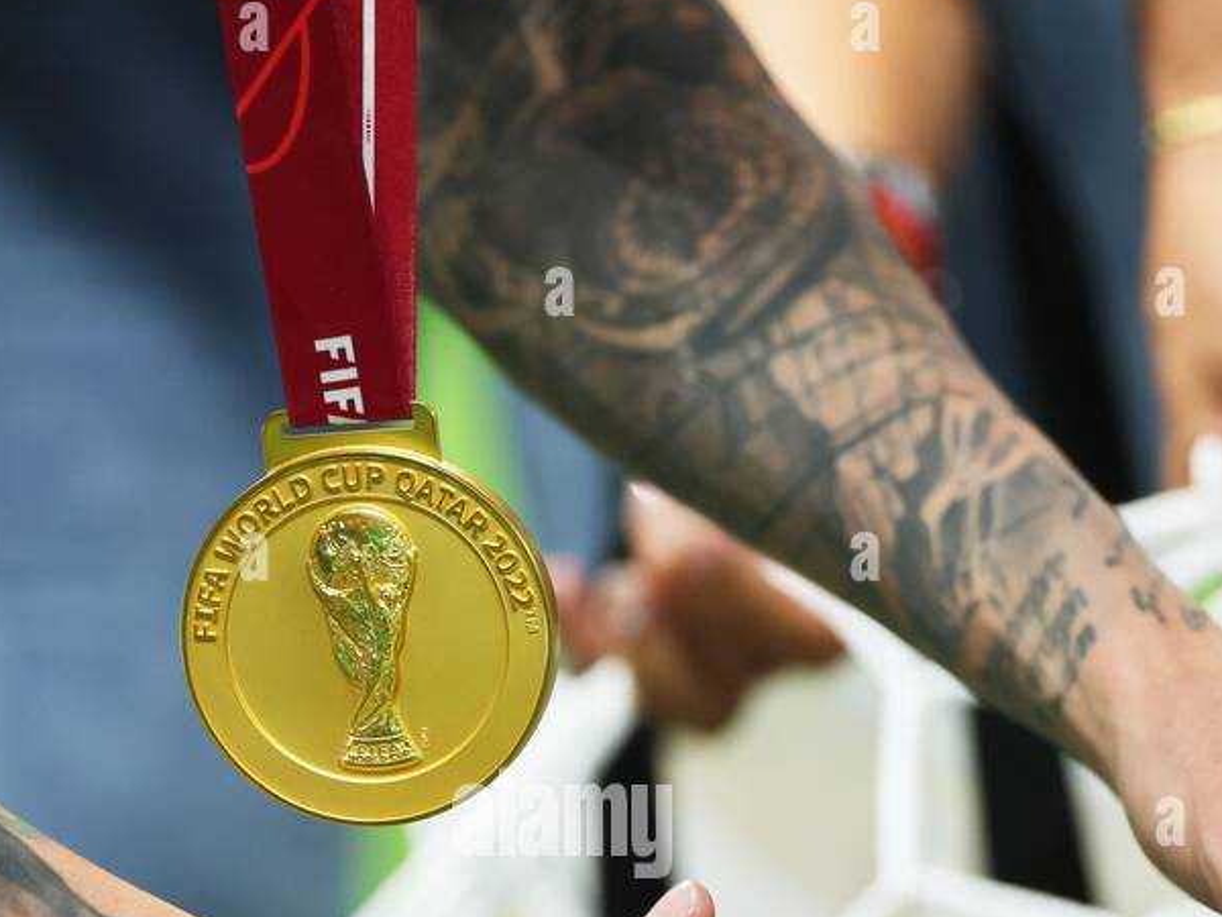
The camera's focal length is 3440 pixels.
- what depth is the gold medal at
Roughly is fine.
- 712 millimetres
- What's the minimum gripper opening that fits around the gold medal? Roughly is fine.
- 81 millimetres
